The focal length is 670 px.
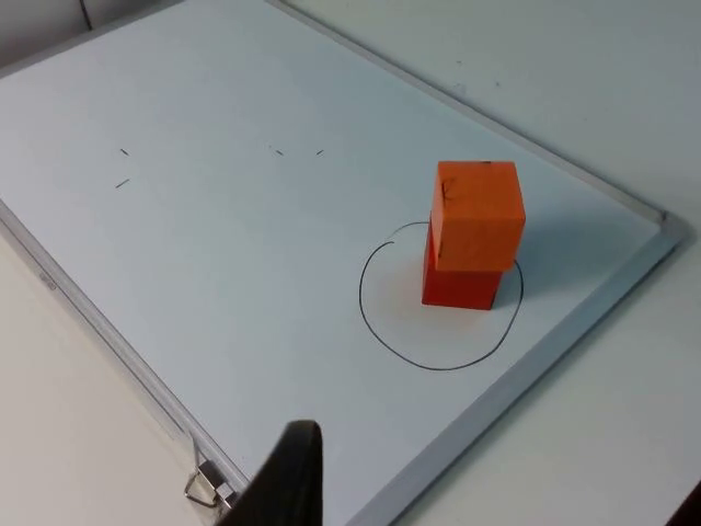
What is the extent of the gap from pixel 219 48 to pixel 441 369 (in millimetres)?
441

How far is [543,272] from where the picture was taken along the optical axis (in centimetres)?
50.5

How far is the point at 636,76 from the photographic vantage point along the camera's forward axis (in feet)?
2.25

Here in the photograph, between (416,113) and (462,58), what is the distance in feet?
0.40

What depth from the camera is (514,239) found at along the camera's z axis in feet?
1.37

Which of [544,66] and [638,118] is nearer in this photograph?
[638,118]

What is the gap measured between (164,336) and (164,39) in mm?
390

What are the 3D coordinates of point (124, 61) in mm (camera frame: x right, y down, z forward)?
(-234, -217, 689)

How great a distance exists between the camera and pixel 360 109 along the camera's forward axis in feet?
2.09

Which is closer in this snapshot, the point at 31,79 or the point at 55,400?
the point at 55,400

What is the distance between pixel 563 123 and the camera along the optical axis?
635 mm

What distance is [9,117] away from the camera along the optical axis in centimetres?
62.8

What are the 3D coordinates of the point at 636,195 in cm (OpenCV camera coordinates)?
(23.8, -6.7, 57.0)

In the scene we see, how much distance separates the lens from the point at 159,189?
56.4 cm

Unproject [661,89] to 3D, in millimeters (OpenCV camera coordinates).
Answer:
(303, -184, 670)

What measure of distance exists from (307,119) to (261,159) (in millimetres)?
68

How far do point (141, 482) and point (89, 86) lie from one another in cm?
42.2

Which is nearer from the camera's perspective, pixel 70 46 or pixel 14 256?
pixel 14 256

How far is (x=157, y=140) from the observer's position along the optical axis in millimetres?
606

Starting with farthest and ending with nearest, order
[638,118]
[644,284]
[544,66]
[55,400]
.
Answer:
[544,66]
[638,118]
[644,284]
[55,400]

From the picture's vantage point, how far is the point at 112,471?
1.340 feet

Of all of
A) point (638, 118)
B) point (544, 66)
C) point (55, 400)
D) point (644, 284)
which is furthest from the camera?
point (544, 66)

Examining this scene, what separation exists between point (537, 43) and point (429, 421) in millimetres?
480
